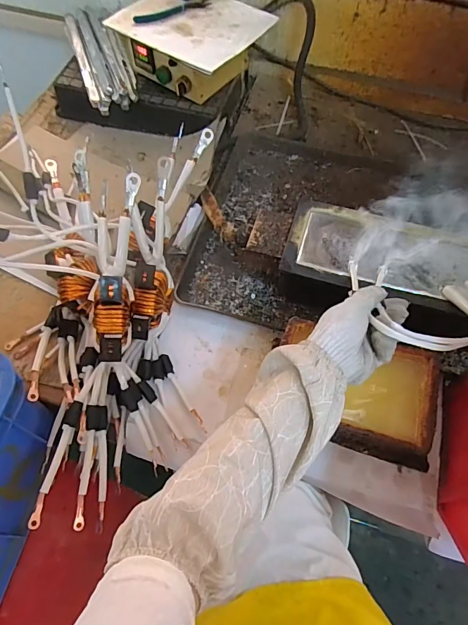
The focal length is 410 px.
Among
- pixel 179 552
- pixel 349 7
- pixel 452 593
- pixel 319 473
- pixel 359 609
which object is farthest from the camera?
pixel 452 593

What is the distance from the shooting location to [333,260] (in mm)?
573

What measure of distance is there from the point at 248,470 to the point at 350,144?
727 mm

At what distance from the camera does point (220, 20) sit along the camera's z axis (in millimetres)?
765

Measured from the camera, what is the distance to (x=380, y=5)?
78.3 centimetres

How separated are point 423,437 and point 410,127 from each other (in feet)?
2.17

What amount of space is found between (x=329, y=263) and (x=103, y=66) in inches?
23.79

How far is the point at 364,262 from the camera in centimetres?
57.1

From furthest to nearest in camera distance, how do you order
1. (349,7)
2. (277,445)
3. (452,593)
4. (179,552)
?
1. (452,593)
2. (349,7)
3. (277,445)
4. (179,552)

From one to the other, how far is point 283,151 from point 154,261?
373 mm

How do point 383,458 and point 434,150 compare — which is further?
point 434,150

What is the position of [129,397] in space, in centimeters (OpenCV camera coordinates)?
(-13.0, 10.6, 50.4)

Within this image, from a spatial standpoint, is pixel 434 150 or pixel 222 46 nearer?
pixel 222 46

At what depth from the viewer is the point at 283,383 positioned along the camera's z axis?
372mm

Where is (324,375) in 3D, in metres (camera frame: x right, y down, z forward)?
(0.083, 0.058, 0.365)

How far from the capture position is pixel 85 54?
83.4cm

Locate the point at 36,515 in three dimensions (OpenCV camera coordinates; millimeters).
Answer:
(-219, 226, 442)

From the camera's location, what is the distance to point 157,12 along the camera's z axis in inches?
31.18

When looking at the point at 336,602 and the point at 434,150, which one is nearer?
the point at 336,602

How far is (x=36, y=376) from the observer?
50.0 centimetres

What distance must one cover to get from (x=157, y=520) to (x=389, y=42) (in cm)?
94.1

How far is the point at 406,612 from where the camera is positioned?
105.6 centimetres

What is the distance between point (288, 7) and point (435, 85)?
33.3cm
